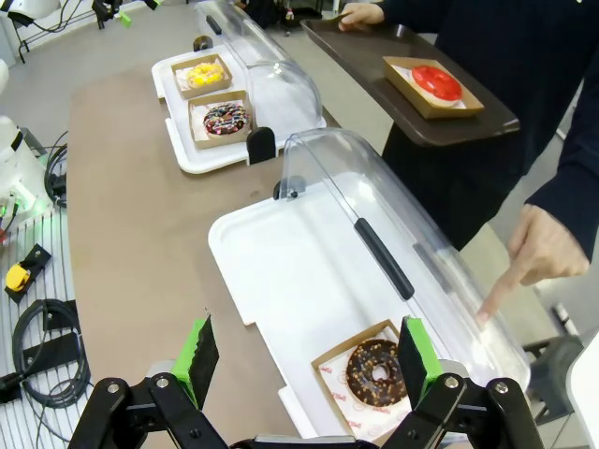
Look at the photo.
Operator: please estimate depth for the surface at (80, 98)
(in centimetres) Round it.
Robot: The depth is 74 centimetres.
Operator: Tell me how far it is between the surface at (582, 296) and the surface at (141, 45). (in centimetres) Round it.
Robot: Roughly 387 centimetres in a straight line.
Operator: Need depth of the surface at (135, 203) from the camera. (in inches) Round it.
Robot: Looks like 23 inches.
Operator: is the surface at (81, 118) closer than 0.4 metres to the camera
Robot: Nope.
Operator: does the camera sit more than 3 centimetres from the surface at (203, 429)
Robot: Yep.
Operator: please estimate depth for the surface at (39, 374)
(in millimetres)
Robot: I'd estimate 506 millimetres.
